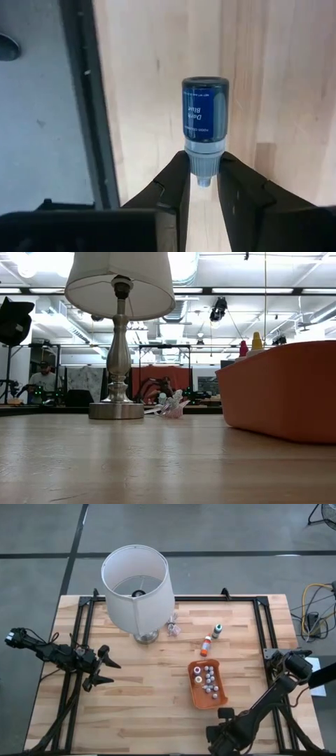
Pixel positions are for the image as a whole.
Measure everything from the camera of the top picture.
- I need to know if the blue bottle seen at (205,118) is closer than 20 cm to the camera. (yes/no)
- yes
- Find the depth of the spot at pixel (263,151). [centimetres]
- 14 cm
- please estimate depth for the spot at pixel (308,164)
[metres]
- 0.14 m
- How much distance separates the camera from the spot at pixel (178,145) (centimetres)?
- 15 cm
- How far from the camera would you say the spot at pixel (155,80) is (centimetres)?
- 14 cm
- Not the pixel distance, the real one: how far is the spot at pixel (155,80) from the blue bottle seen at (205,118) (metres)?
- 0.06 m
